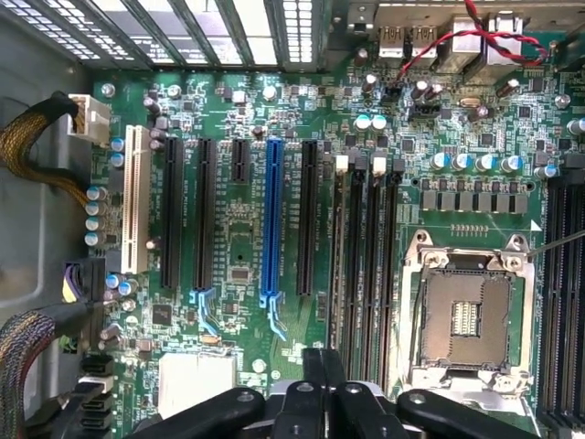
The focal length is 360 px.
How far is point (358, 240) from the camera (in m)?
0.214
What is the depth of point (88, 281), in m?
0.208
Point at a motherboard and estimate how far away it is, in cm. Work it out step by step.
Location: (352, 210)
Opposite edges: (88, 243), (545, 237)
Size in pixels = sqrt((545 - 88)^2 + (243 - 237)^2) = 457 px
Real size: about 27.2 cm
Depth = focal length * real size / size in pixels = 360 * 27.2 / 457 = 21.4 cm
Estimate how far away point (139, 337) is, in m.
0.223
